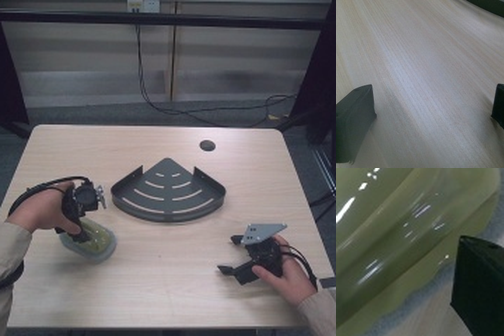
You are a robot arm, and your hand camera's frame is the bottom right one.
Question: How far does the camera sit from point (491,228)?
(A) 16.9 centimetres (B) 23.7 centimetres
Answer: A

Question: distance camera point (383,182)
(A) 1.3 centimetres (B) 2.7 centimetres (C) 5.5 centimetres (D) 11.3 centimetres
Answer: D

Question: So how far away from us is point (413,210) in this picture?
(A) 21.3 centimetres (B) 11.7 centimetres (C) 38.8 centimetres (D) 70.7 centimetres
Answer: B

Question: Work out how far point (476,239) is from point (413,210).
(A) 0.7 centimetres (B) 1.3 centimetres (C) 0.4 centimetres (D) 2.4 centimetres
Answer: D

Question: Distance of point (360,290) from the lens?
(A) 6.0 centimetres (B) 12.3 centimetres
Answer: B

Question: Distance of point (344,207) from the lens?
(A) 7.2 centimetres (B) 11.5 centimetres (C) 29.1 centimetres (D) 18.3 centimetres
Answer: B

Question: How far from the camera would you say point (476,239) is?
(A) 4.9 centimetres (B) 10.7 centimetres
Answer: B

